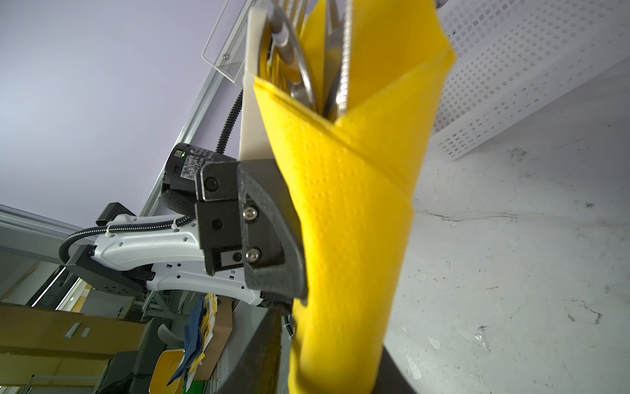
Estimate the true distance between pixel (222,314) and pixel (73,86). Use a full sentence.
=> The real-world distance between pixel (222,314) and pixel (73,86) is approximately 721 mm.
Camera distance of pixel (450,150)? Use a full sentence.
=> Relative to the camera, pixel (450,150) sits at a depth of 357 mm.
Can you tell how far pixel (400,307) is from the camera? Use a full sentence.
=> The distance between the camera and pixel (400,307) comes out to 362 mm.
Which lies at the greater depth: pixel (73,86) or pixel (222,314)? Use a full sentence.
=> Between pixel (73,86) and pixel (222,314), the greater distance from the camera belongs to pixel (222,314).
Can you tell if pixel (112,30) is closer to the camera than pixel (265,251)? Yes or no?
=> No.
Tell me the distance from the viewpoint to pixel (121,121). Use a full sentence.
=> From the viewpoint of this photo, pixel (121,121) is 525 mm away.
